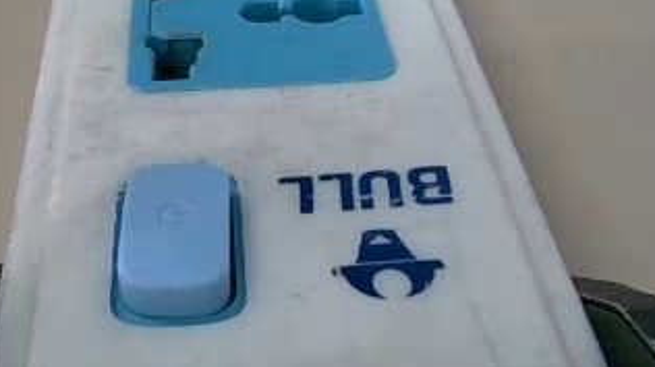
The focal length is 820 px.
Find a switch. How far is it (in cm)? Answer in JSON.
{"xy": [173, 239], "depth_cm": 7.7}
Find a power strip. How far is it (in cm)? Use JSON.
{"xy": [289, 316], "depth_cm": 7.4}
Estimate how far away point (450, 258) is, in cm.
7.8
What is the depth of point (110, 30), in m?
0.106
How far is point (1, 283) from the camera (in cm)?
8.1
